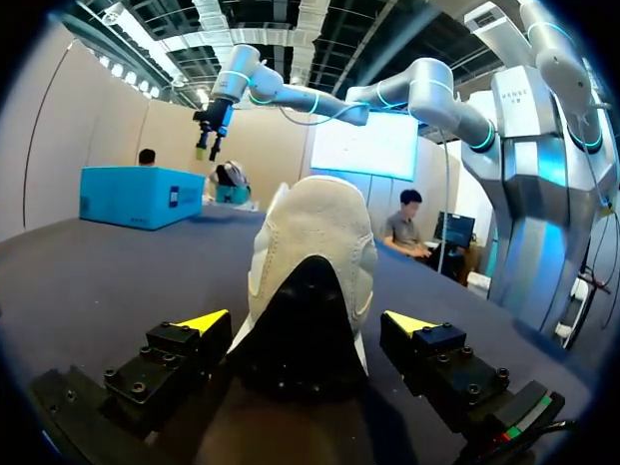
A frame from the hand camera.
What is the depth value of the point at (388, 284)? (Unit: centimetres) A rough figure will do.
31 centimetres
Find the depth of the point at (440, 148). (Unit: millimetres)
2339 millimetres
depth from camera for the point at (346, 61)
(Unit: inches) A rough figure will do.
144 inches
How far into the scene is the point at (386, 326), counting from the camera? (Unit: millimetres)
108 millimetres
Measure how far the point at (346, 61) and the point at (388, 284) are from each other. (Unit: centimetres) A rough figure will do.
530 centimetres
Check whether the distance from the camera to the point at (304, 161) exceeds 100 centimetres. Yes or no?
Yes
